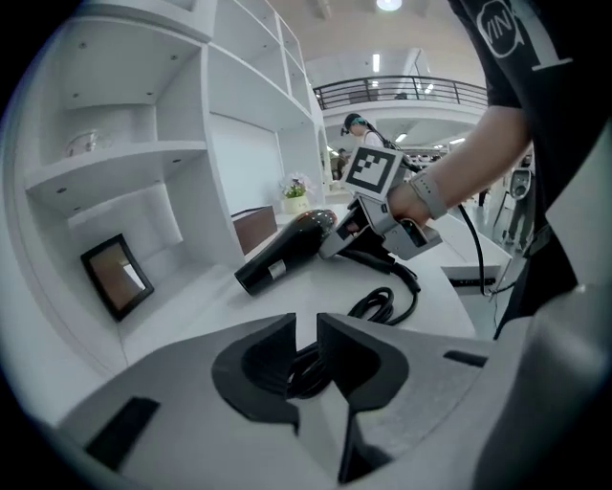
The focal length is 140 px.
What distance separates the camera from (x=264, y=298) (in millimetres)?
211

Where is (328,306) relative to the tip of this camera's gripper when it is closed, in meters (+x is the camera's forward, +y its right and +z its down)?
(0.071, 0.020, 0.029)

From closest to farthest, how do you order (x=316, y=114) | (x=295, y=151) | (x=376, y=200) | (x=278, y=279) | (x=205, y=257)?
(x=376, y=200)
(x=278, y=279)
(x=205, y=257)
(x=295, y=151)
(x=316, y=114)

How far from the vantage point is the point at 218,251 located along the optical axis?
0.29 metres

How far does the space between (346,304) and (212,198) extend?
27.8cm

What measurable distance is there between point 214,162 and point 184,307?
260 mm

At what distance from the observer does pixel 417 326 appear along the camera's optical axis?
0.427ft

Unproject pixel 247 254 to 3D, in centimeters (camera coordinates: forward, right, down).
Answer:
(37.6, -16.3, 2.6)

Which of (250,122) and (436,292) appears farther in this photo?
(250,122)

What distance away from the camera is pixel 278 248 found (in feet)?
0.77

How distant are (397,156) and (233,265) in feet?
1.11

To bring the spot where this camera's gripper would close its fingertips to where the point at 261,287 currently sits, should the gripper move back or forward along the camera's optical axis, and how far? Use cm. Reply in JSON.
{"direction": "forward", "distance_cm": 10.3}

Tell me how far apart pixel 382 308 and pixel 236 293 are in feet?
0.72

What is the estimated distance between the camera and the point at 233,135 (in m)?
0.49

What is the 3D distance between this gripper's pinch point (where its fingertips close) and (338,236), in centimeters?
12.9

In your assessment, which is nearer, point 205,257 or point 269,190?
point 205,257

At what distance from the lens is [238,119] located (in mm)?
484

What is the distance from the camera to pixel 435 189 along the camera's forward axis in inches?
5.28

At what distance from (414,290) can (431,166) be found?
0.17 metres

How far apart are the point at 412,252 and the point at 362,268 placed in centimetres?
9.4

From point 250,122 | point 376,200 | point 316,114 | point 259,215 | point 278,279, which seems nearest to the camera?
point 376,200

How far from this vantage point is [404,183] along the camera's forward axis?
160 mm

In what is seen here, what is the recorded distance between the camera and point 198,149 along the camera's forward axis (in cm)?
17.4

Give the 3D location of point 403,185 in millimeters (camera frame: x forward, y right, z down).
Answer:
(160, 125, -77)

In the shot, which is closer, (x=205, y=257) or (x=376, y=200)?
(x=376, y=200)

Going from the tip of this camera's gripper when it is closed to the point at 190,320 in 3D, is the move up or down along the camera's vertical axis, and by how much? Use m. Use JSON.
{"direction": "down", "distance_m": 0.064}

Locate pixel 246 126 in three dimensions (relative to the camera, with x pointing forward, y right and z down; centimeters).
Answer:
(54.1, -28.6, -55.6)
